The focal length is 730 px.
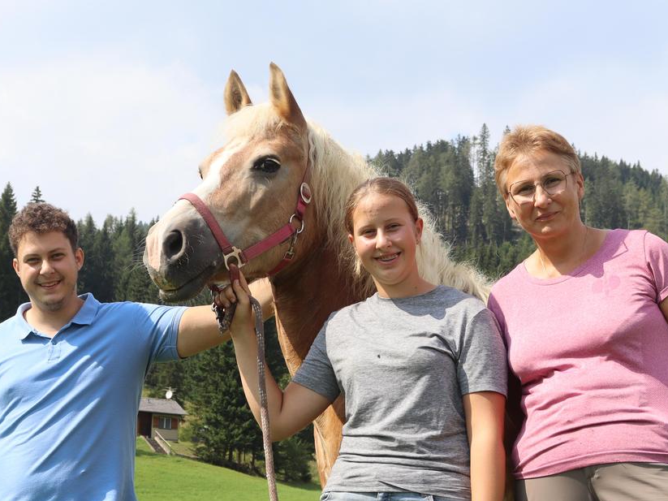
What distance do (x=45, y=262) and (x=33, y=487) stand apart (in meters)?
0.88

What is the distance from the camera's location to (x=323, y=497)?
8.12 ft

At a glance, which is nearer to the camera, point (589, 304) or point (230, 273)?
point (589, 304)

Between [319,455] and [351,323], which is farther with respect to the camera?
[319,455]

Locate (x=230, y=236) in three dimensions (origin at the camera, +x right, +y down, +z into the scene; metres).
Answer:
(-0.45, -0.06, 3.13)

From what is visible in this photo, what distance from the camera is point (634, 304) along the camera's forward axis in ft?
7.77

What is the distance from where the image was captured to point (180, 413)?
52949mm

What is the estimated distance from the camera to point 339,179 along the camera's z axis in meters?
3.49

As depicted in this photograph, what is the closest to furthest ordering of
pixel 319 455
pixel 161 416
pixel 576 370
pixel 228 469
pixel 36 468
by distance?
pixel 576 370 → pixel 36 468 → pixel 319 455 → pixel 228 469 → pixel 161 416

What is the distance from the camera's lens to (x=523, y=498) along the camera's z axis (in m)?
2.43

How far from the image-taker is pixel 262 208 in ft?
10.6

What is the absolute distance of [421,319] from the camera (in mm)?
2472

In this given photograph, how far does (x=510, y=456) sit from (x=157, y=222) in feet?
5.53

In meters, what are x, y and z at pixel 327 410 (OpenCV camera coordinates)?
(-0.03, 0.74, 3.35)

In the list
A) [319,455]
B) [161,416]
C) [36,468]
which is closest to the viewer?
[36,468]

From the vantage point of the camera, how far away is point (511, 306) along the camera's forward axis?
2.60 meters

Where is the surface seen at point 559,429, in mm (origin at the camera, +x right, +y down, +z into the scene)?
(722, 572, 2347)

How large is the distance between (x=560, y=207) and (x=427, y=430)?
0.90 metres

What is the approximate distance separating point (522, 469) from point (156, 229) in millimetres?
1702

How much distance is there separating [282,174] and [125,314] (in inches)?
37.1

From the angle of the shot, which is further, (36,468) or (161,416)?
(161,416)

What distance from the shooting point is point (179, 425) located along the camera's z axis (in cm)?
5214

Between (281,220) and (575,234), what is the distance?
1.29 metres
